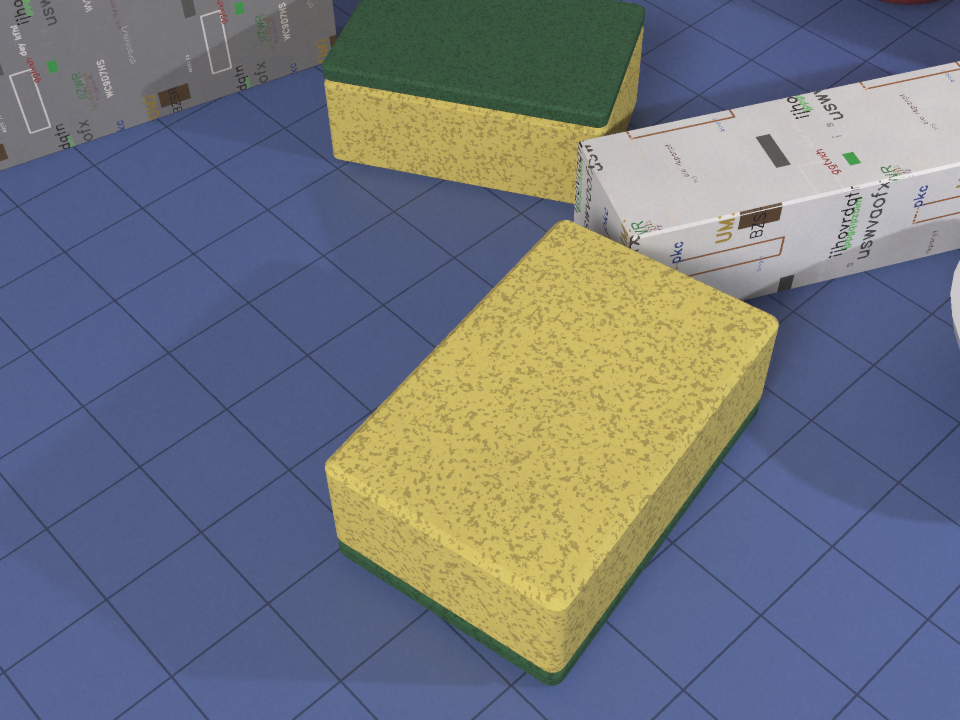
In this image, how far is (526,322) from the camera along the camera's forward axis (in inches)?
13.21

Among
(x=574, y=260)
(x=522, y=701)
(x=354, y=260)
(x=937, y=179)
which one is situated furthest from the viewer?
(x=354, y=260)

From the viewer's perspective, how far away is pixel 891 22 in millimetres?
484

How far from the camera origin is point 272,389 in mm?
373

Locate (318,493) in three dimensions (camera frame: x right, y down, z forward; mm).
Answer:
(-44, 36, 349)

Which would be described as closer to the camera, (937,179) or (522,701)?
(522,701)

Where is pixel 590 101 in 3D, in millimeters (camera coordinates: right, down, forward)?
(34, -79, 393)

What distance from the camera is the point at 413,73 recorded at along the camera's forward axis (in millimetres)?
404

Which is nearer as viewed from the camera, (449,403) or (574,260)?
(449,403)

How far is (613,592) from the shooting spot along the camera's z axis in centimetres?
31.4

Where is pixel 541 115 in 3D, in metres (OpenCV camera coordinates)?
(0.019, -0.075, 0.396)

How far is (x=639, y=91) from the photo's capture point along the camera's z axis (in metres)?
0.46

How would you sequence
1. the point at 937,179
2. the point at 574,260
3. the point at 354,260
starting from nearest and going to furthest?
the point at 574,260 < the point at 937,179 < the point at 354,260

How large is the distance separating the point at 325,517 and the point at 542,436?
0.07m

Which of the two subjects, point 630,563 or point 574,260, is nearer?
point 630,563

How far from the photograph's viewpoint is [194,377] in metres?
0.38

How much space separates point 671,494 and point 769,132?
0.13m

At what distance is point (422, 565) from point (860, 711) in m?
0.11

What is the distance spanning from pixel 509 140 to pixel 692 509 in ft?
0.44

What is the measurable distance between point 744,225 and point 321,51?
18.3 cm

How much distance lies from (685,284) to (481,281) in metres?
0.08

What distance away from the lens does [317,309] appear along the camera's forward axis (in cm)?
39.3

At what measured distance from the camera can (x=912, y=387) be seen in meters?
0.37
